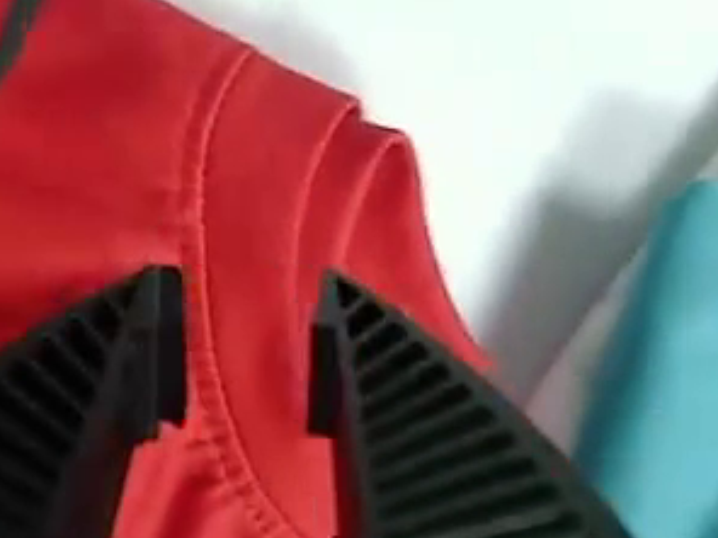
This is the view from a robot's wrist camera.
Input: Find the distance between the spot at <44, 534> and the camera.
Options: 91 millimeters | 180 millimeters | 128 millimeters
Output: 91 millimeters
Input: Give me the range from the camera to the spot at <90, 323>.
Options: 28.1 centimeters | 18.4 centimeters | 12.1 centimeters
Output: 12.1 centimeters
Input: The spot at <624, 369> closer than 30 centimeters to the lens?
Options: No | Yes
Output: Yes
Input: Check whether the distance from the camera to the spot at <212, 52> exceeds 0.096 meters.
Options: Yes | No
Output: Yes
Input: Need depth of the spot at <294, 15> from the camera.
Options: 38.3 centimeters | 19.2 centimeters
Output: 19.2 centimeters
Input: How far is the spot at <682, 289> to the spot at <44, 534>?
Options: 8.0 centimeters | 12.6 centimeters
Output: 12.6 centimeters
